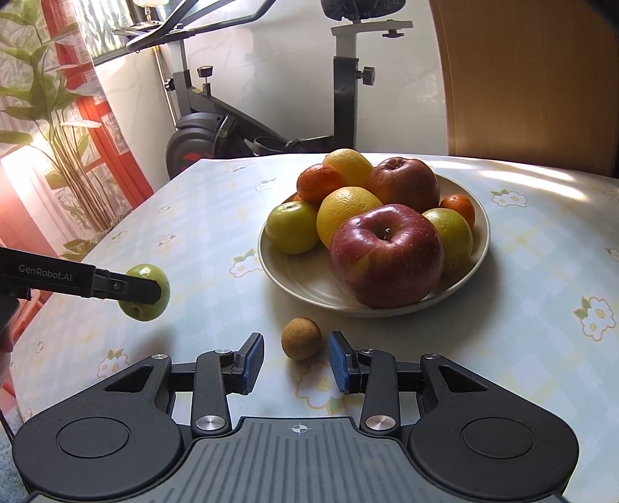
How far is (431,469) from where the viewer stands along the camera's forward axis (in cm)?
4.1

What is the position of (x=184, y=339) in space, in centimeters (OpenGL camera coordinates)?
(-9.3, -5.7, -22.3)

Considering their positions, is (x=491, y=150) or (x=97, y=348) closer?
(x=97, y=348)

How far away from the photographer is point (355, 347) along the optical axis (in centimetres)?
18.0

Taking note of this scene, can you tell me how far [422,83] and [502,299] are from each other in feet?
3.038

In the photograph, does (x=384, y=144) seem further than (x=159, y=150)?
No

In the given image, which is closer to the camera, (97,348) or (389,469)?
(389,469)

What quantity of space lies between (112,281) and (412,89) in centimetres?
103.0

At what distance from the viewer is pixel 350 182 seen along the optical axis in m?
0.254

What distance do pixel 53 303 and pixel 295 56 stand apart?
3.503ft

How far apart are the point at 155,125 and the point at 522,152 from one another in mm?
1370

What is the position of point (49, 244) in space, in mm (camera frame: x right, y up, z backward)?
(-676, 72, -573)

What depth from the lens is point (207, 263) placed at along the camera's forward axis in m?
0.294

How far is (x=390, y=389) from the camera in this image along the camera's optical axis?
2.84 inches

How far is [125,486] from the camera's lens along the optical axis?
34 millimetres

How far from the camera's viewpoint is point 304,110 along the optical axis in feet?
3.348

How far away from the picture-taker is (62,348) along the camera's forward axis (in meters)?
0.257
